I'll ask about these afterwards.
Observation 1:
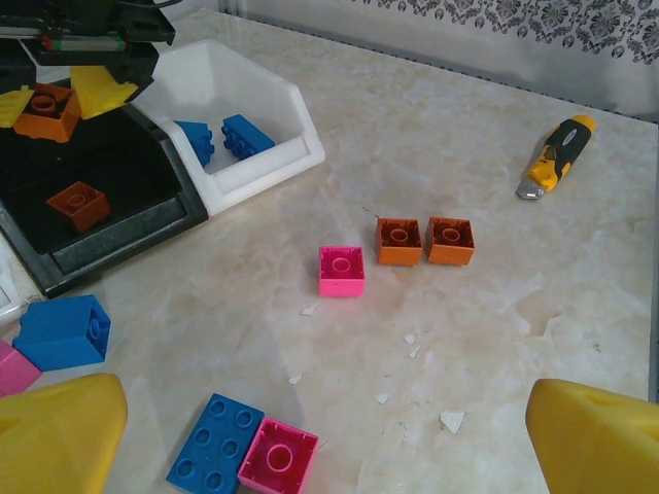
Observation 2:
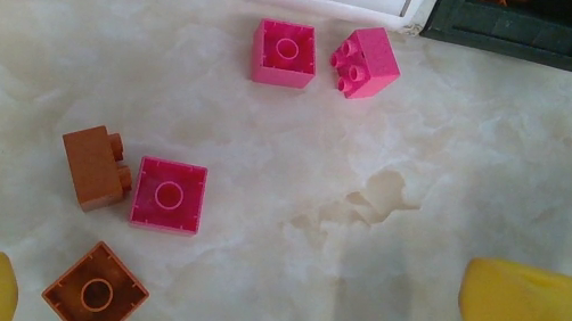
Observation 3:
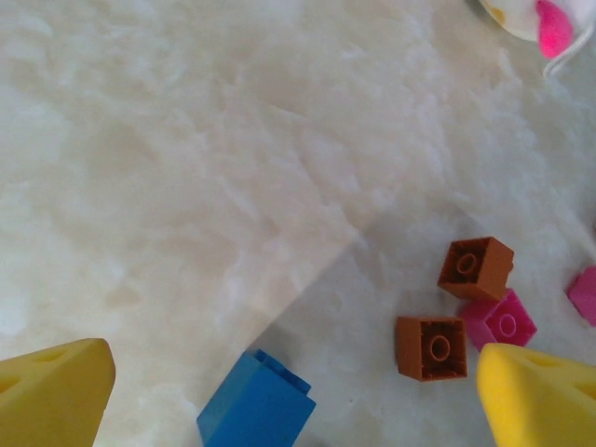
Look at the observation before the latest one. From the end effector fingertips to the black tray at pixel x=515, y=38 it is 10.5 inches.
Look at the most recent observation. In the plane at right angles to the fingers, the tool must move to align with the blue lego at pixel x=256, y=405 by 0.6 inches left and 2.3 inches down.
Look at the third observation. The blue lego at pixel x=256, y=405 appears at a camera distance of 5.9 inches.
